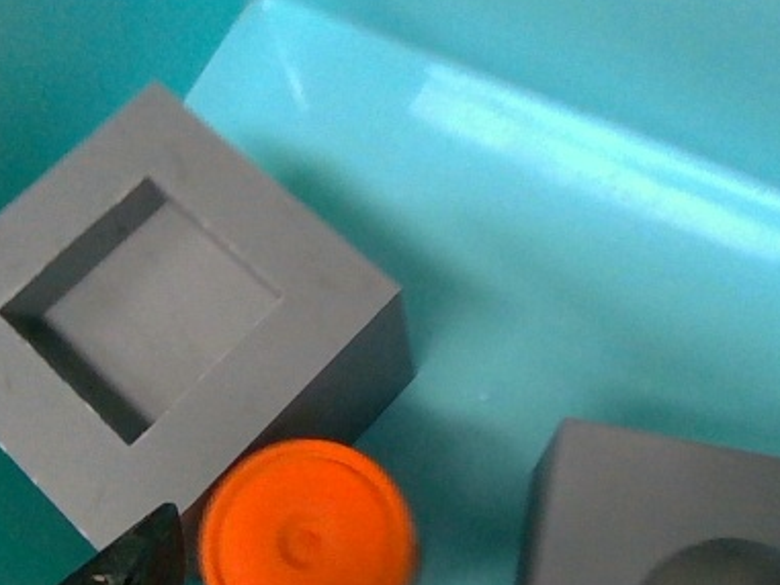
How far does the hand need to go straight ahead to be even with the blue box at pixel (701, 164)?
206 mm

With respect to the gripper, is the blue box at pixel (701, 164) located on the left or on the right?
Right

